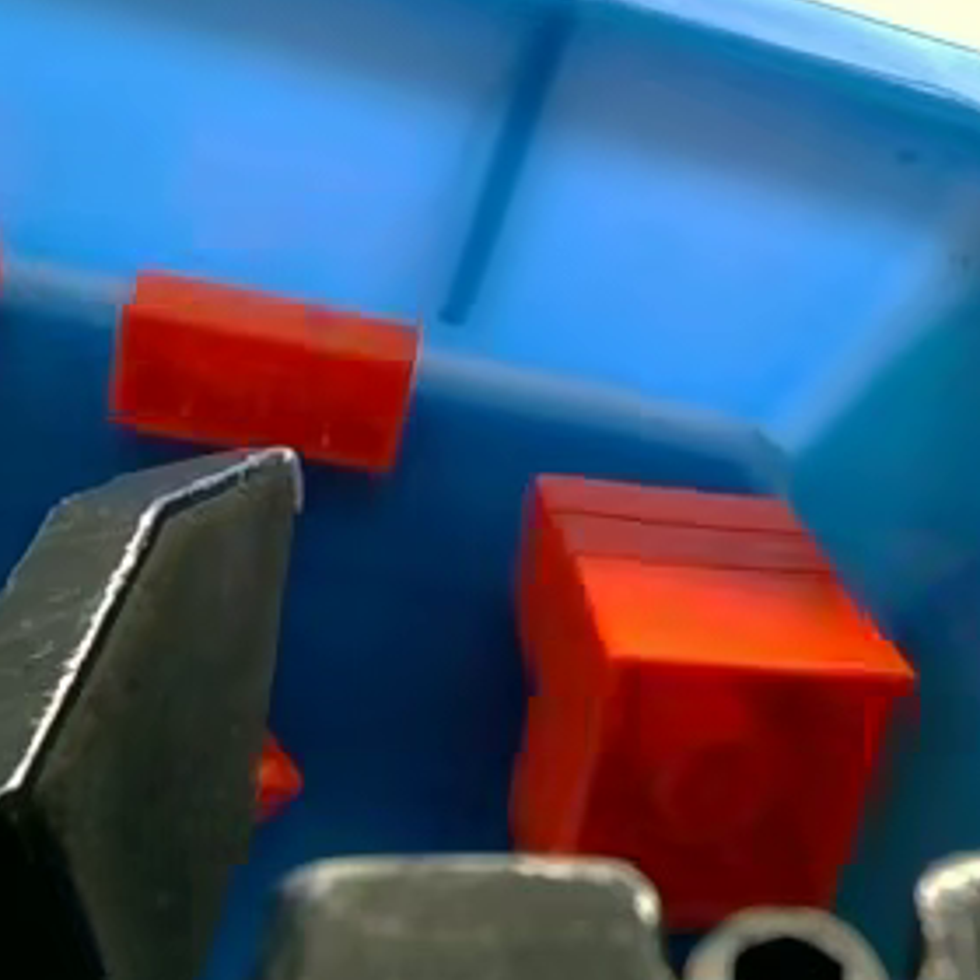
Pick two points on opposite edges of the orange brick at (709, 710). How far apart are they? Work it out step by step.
Real size: about 4.0 cm
Edges: (523, 690), (891, 731)
Apparent size = sqrt((891 - 523)^2 + (731 - 690)^2) = 370 px
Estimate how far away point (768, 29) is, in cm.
14.0
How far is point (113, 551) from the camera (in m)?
0.07
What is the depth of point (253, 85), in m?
0.14
